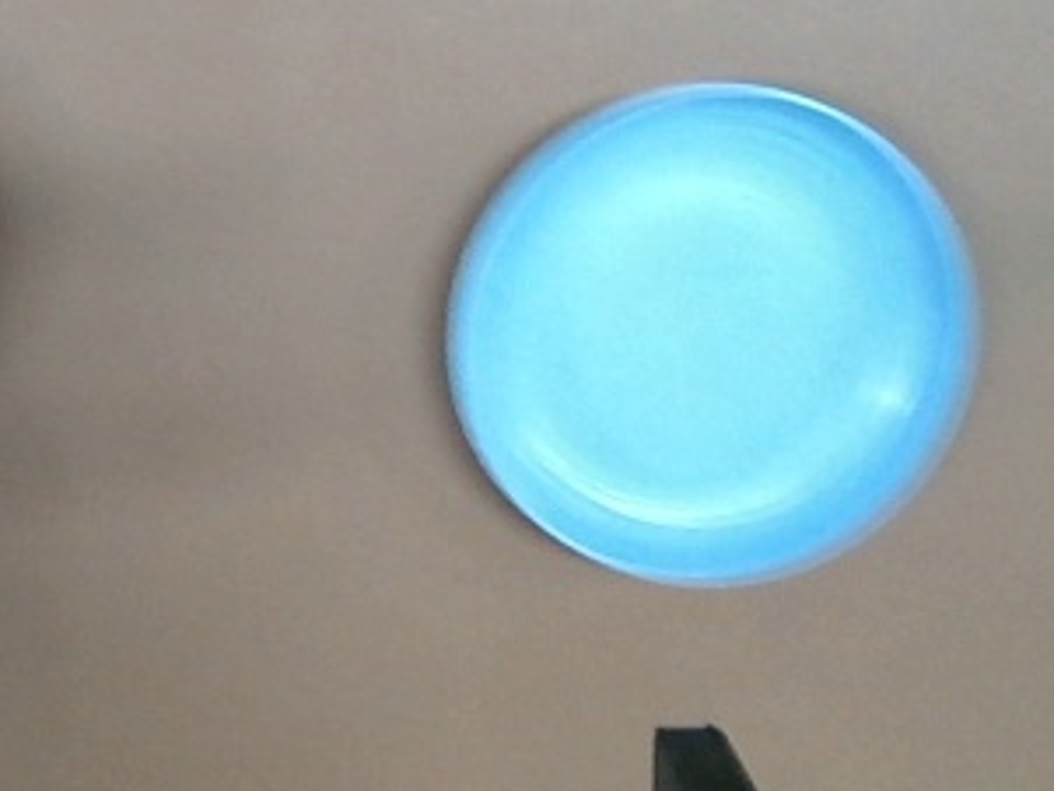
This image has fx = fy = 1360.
Could a parallel gripper set to 0.12 m close around the blue plate at (712, 295)? True or false?
False.
I'd like the distance from the camera to the blue plate at (712, 295). Answer in m.
The camera is 0.535 m from the blue plate at (712, 295).
